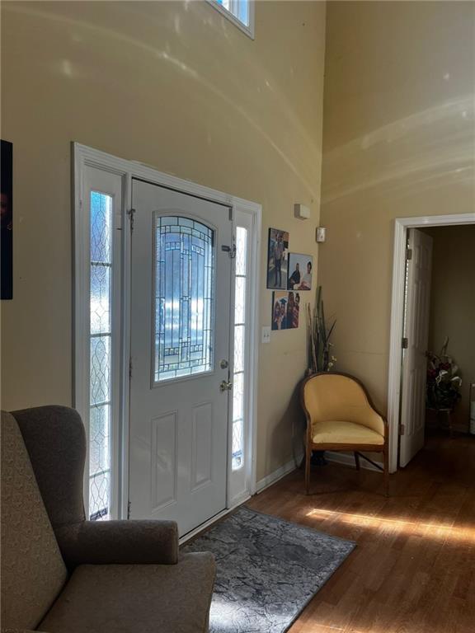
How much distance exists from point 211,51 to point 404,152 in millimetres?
1835

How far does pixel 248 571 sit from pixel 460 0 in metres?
4.25

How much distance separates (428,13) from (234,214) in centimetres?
236

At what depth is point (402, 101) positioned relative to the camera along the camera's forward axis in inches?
149

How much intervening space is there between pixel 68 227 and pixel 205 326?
1126 millimetres

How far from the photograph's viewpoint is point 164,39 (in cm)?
246

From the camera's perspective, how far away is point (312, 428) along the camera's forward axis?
3.60 m

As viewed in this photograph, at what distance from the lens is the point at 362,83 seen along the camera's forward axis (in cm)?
396

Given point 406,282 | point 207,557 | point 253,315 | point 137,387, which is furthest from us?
point 406,282

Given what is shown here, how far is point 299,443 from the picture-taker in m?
4.07

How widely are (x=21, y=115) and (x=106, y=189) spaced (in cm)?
48

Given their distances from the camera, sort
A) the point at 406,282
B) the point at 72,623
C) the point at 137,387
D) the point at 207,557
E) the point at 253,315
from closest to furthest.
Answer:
1. the point at 72,623
2. the point at 207,557
3. the point at 137,387
4. the point at 253,315
5. the point at 406,282

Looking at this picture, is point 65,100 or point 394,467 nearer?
point 65,100

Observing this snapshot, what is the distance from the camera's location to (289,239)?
12.4ft

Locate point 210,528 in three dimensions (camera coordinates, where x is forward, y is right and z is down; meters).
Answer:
(2.93, -0.17, 1.35)

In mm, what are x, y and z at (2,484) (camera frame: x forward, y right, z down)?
(1499, -766, 546)

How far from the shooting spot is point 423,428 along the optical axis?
4609 mm

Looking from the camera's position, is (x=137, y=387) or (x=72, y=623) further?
(x=137, y=387)

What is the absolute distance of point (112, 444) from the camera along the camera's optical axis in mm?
2322

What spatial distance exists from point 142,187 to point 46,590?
1.80m

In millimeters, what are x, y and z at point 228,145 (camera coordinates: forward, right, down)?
(3004, -62, -1115)

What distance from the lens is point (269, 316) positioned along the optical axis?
3.52 metres

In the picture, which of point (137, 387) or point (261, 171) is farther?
point (261, 171)
